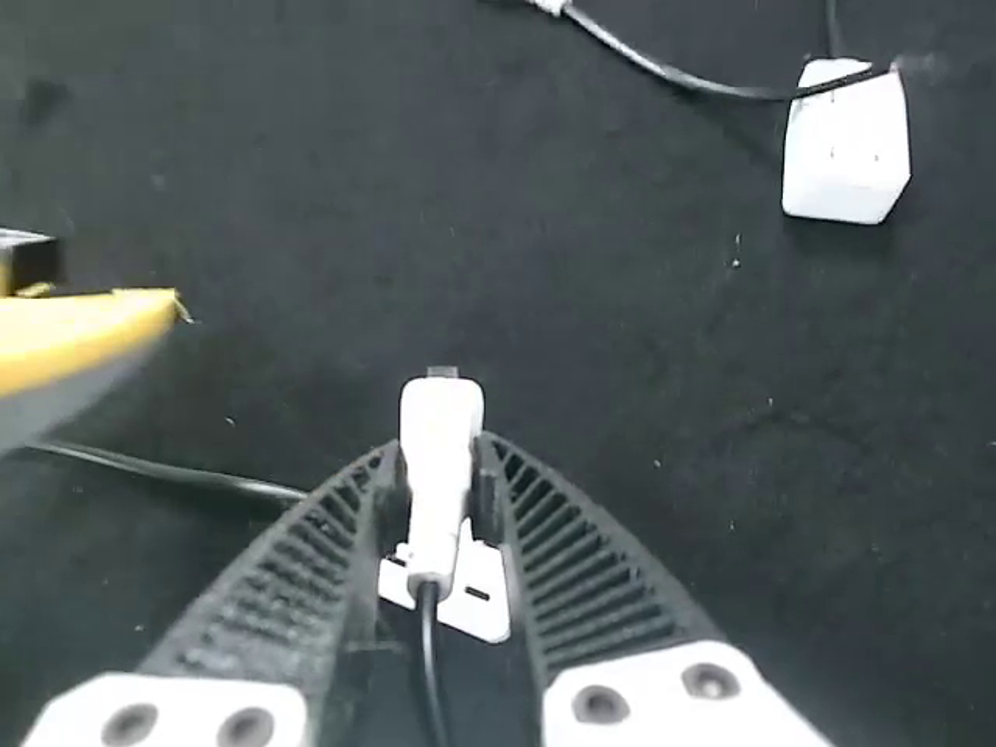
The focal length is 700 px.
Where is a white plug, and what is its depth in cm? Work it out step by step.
Pixel: (845, 136)
Edges: (846, 87), (846, 221)
Size in pixels = 221 - 87 = 134 px
Physical size ≈ 4.0 cm
Distance from the camera = focal length × physical size / size in pixels = 700 × 4.0 / 134 = 20.9 cm
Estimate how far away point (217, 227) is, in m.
0.235
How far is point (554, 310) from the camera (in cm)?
21.4
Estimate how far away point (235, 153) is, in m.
0.247
